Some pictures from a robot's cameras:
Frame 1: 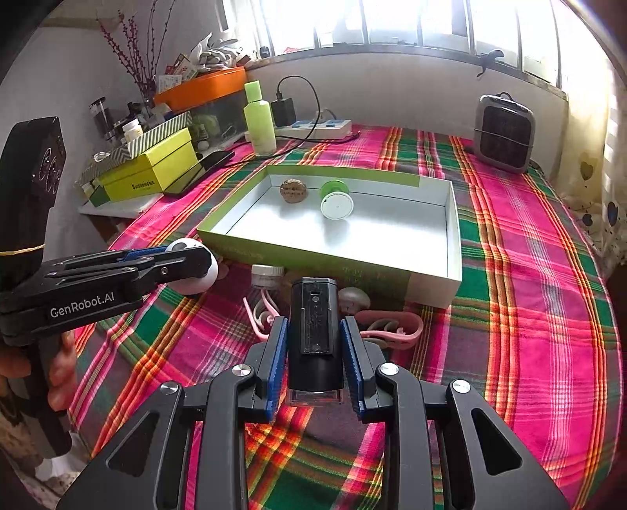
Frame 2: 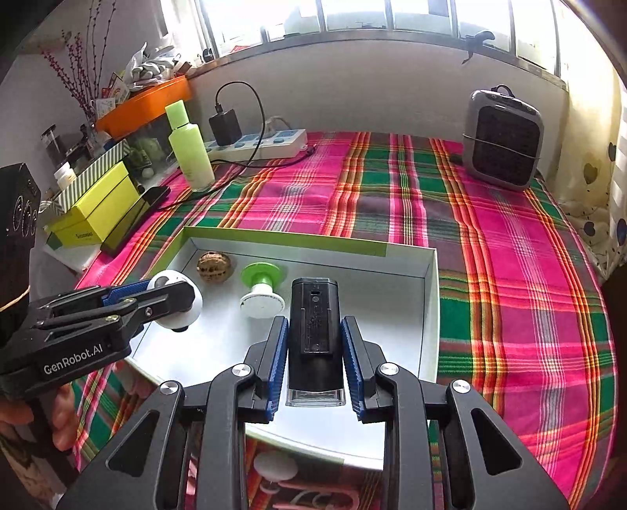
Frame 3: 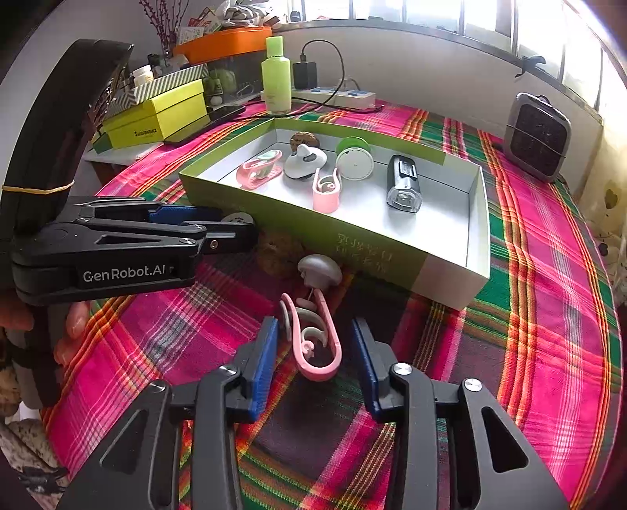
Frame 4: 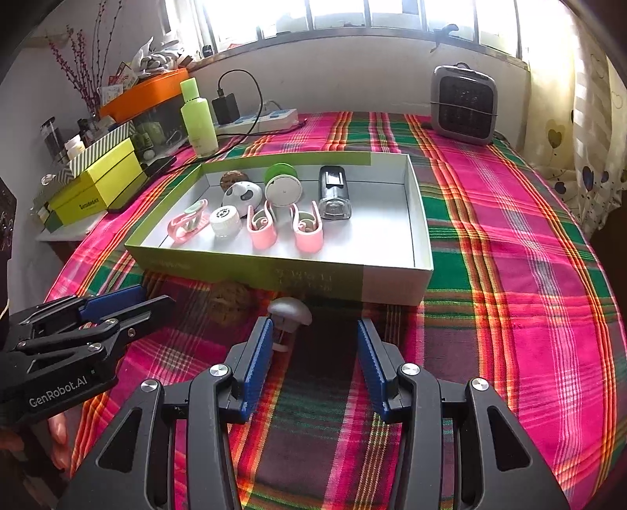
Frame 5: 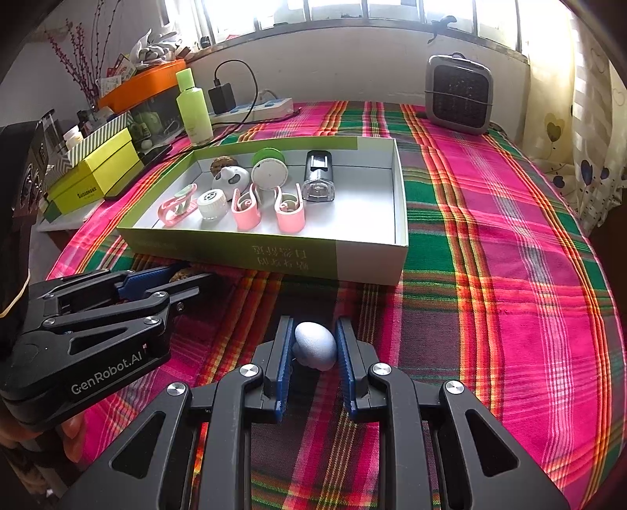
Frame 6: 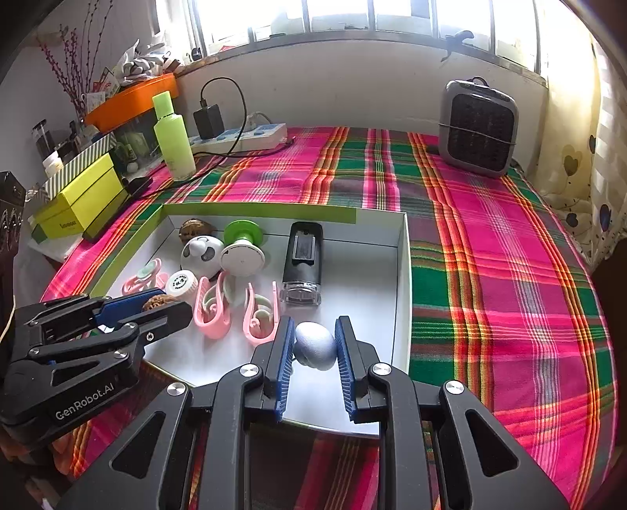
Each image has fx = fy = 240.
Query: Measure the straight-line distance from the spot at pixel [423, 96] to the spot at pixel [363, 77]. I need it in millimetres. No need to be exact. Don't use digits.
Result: one hundred thirty-five millimetres
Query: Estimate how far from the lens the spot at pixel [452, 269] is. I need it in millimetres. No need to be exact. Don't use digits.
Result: one hundred sixty-eight millimetres
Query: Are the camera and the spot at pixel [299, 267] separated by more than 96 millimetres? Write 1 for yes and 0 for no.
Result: 1
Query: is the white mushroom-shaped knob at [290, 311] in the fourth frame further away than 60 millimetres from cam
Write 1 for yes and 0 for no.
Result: 1
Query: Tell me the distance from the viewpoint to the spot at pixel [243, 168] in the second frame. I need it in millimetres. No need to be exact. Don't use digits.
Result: three hundred fifty millimetres
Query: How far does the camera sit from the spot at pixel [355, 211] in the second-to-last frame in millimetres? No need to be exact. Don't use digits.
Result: one hundred eighty-seven millimetres
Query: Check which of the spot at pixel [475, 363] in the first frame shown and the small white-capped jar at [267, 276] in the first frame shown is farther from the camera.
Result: the small white-capped jar at [267, 276] in the first frame shown
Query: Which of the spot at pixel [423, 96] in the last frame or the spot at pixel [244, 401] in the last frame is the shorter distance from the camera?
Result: the spot at pixel [244, 401] in the last frame
